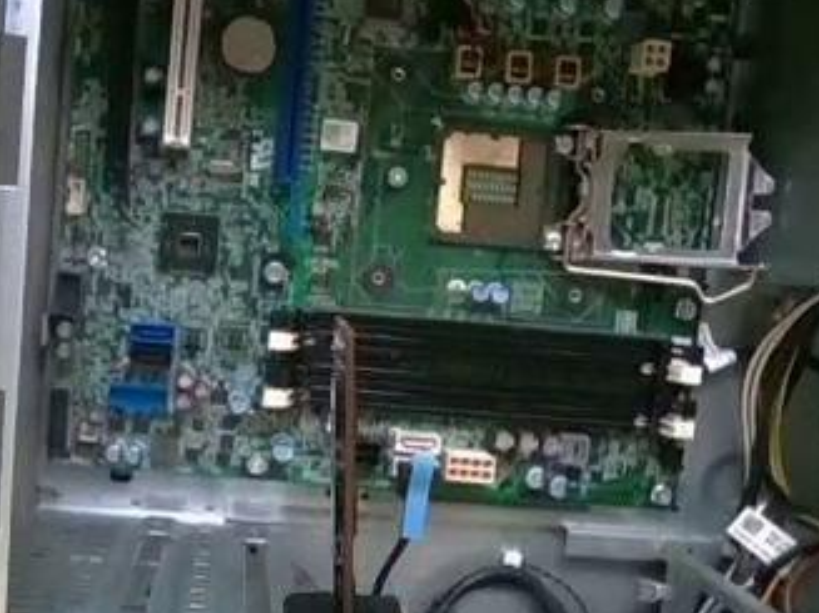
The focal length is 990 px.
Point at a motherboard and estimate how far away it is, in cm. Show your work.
Pixel: (351, 68)
Edge pixels: (69, 134), (728, 181)
Size in the image = √((728 − 69)² + (181 − 134)²) = 661 px
Physical size ≈ 24.3 cm
Distance from the camera = focal length × physical size ÷ size in the image = 990 × 24.3 ÷ 661 = 36.4 cm
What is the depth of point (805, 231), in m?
0.328
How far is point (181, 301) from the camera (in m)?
0.372
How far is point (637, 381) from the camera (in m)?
0.375
